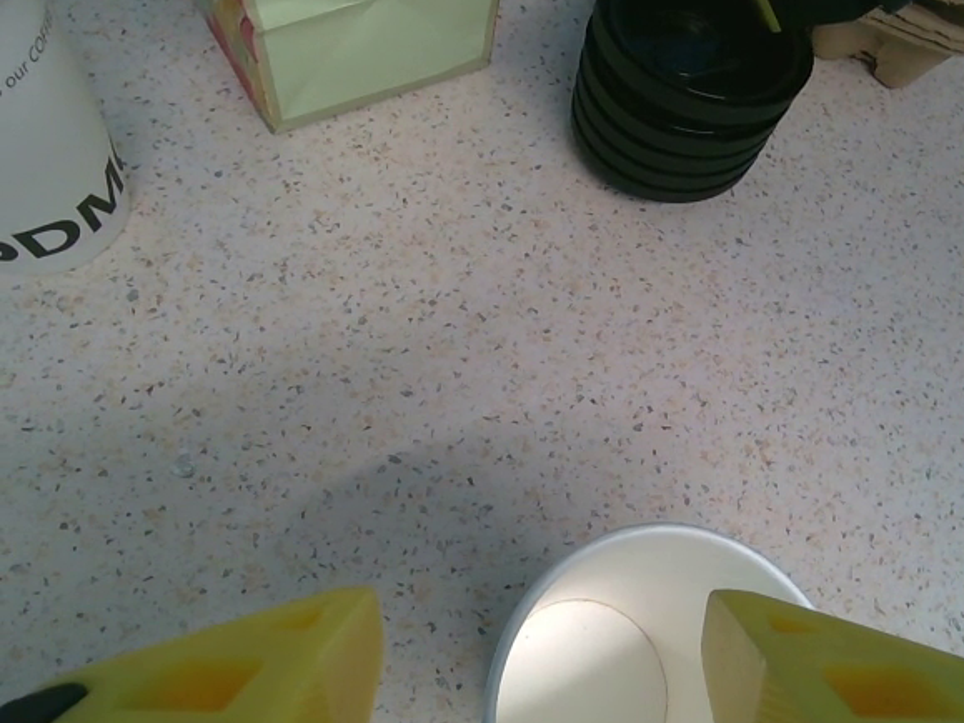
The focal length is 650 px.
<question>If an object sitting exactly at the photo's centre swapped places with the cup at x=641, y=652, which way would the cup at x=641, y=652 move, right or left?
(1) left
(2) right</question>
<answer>1</answer>
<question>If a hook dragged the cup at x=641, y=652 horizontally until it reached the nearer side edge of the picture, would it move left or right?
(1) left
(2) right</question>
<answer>2</answer>
